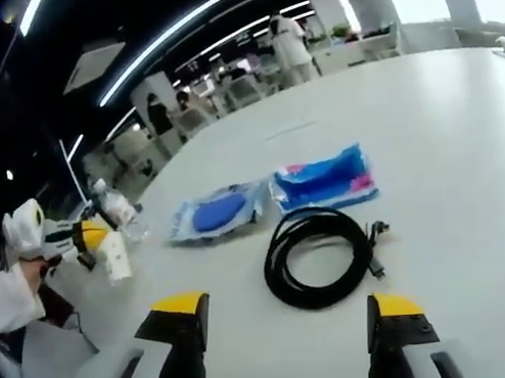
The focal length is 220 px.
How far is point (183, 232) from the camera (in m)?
0.352
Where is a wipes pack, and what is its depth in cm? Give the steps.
Location: (335, 183)
Opposite edges: (274, 199), (369, 169)
Size in pixels = sqrt((369 - 274)**2 + (199 - 169)**2) = 100 px
Real size ~ 13.3 cm
Distance from the camera = focal length * real size / size in pixels = 220 * 13.3 / 100 = 29.3 cm
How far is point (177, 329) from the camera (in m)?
0.067
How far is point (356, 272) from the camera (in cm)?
17.0
